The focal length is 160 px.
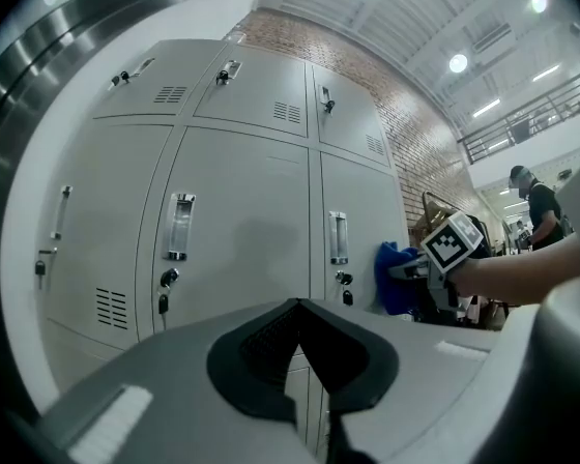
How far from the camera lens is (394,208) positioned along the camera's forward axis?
38.3 cm

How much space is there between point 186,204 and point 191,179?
0.150 feet

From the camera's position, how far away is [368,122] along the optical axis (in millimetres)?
430

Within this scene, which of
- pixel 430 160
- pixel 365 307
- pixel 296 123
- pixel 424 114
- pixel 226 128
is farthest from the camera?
pixel 424 114

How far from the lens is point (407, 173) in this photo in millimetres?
1218

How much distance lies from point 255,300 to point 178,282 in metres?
0.124

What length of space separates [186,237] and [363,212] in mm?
357

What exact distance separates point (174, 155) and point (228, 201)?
0.458 feet

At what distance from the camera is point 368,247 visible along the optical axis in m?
0.328

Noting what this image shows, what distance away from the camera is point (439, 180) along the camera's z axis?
1.525 metres

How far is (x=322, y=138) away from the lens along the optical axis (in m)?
0.345

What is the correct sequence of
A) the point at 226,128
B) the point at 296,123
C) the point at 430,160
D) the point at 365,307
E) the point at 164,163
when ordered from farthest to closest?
the point at 430,160
the point at 296,123
the point at 365,307
the point at 226,128
the point at 164,163

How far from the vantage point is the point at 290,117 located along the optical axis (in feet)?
1.073

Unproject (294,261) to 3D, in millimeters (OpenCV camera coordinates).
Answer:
(8, 52, 273)

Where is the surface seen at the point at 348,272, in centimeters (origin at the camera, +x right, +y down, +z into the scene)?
(11.9, 8.5, 30.2)

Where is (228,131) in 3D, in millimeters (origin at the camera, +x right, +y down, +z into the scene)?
(-128, -204, 274)

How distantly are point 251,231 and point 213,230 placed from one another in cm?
6.1

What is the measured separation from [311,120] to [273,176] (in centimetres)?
20.7

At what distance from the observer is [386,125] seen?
1.301 m

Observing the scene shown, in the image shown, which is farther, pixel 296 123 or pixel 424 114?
pixel 424 114

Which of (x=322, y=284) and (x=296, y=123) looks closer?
(x=322, y=284)

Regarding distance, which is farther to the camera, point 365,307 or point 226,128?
point 365,307

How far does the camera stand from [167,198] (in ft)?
0.732
